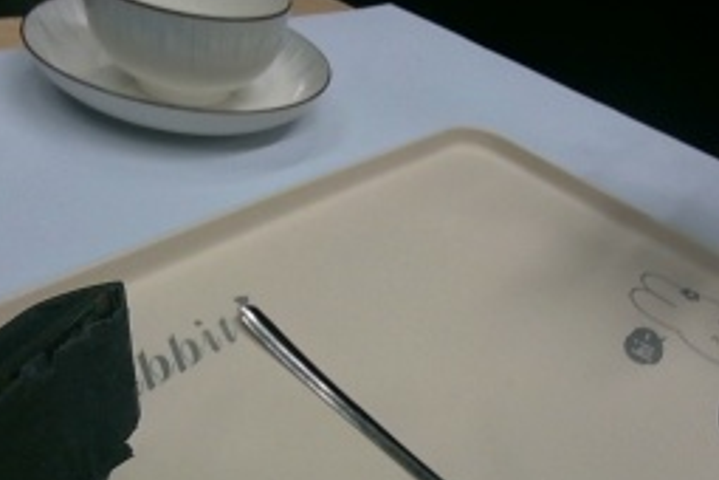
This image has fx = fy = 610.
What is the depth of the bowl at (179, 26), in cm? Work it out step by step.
True span ≈ 10.3 cm
Edge pixels: (91, 28), (286, 28)
Apparent span = 286 - 91 = 195 px
Depth = focal length × true span / apparent span = 610 × 10.3 / 195 = 32.2 cm
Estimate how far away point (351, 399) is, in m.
0.233
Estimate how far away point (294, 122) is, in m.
0.404
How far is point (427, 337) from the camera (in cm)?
27.1
